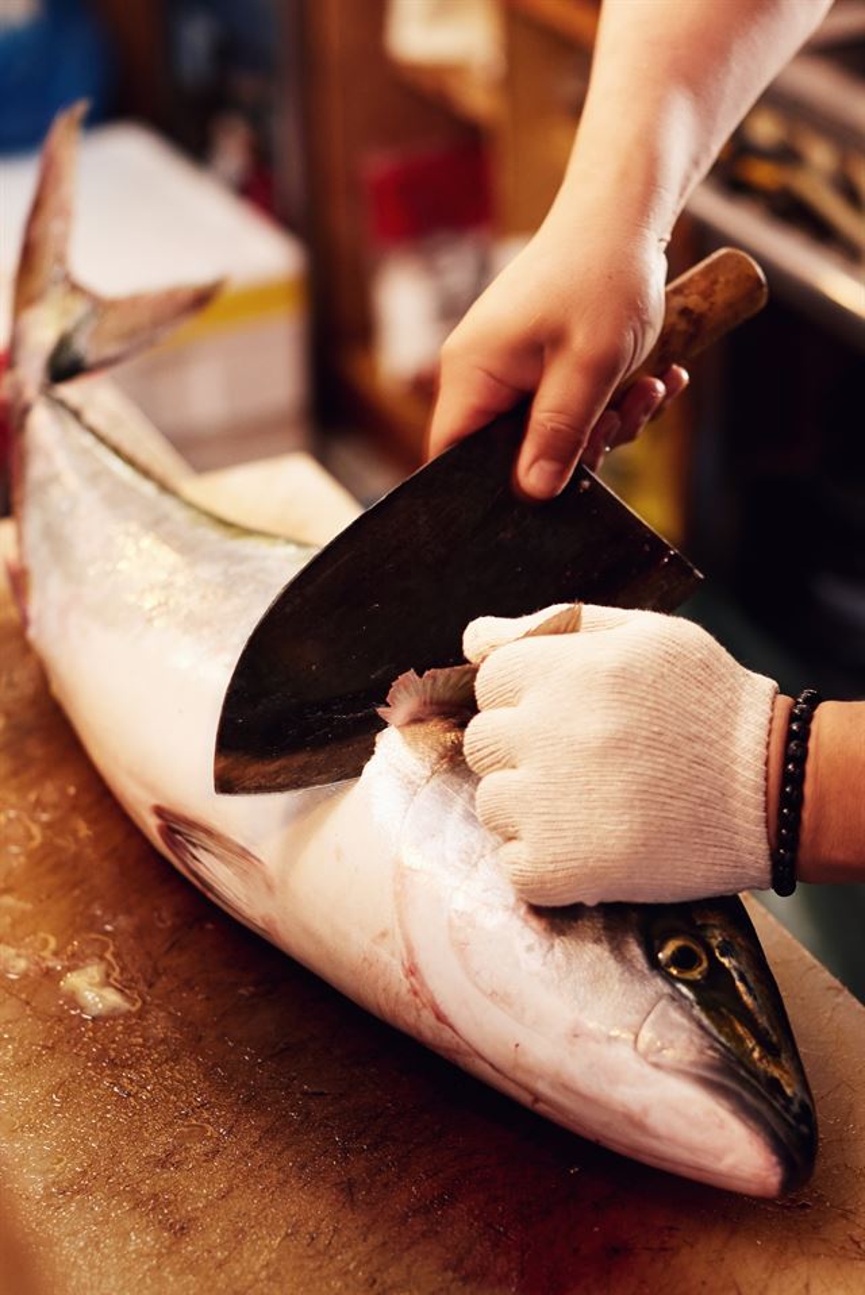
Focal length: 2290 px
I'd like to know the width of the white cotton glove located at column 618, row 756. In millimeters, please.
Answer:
about 111mm
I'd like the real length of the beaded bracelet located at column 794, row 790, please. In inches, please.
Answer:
about 2.9in
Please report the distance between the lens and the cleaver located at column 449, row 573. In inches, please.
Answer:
about 35.7in
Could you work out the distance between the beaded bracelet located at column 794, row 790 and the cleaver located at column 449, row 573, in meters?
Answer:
about 0.175m
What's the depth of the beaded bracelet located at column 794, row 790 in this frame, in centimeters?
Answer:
about 81.1cm
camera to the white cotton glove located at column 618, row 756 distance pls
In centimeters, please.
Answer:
about 80.2cm
